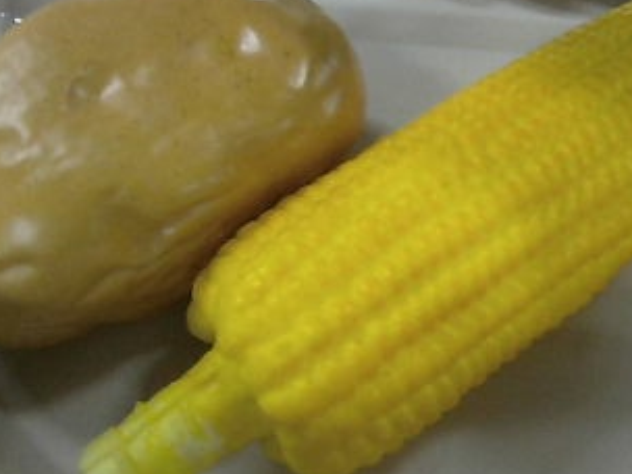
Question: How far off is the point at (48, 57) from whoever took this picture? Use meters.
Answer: Depth: 0.186 meters.

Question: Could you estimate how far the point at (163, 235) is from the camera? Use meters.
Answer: Somewhere near 0.178 meters.

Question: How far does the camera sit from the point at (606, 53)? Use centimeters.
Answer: The camera is 19.0 centimeters from the point at (606, 53).

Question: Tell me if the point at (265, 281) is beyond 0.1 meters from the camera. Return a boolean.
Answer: true

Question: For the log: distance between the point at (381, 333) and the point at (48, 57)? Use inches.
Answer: 3.2 inches

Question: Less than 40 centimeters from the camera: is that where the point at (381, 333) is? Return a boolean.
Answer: true

